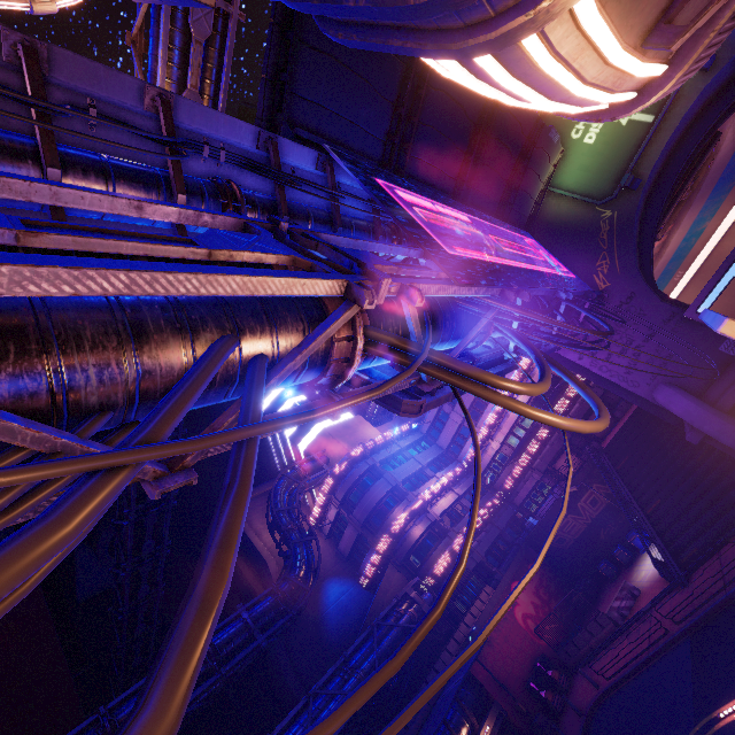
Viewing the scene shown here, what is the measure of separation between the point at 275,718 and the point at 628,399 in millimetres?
34494

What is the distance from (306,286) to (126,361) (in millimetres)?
1731

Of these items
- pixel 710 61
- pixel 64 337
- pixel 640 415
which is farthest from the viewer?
pixel 640 415

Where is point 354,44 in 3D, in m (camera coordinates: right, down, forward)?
(-0.05, -1.19, 1.35)

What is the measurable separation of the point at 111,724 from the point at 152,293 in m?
25.3

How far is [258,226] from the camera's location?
5285 millimetres

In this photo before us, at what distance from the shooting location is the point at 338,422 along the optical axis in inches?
1687

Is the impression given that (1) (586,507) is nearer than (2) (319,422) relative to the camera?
Yes

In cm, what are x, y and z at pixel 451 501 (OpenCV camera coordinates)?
(820, 1299, 3569)

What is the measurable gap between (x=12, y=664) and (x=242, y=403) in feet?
123

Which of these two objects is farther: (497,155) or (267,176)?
(497,155)

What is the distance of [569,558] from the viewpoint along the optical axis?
31.5 m

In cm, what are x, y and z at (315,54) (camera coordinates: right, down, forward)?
(-106, -635, 745)

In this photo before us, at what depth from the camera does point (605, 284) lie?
19781mm

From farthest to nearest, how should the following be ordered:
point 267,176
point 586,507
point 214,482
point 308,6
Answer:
point 214,482 > point 586,507 > point 267,176 > point 308,6

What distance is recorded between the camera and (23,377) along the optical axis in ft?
8.41

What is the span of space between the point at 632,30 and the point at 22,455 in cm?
428

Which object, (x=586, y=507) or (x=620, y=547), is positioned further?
(x=586, y=507)

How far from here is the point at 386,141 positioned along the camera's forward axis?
987 cm

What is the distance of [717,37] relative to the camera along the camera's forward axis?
1.96 metres

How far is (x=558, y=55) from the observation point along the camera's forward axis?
1.36m

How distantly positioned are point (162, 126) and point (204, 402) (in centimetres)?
448

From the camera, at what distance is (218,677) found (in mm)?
20125
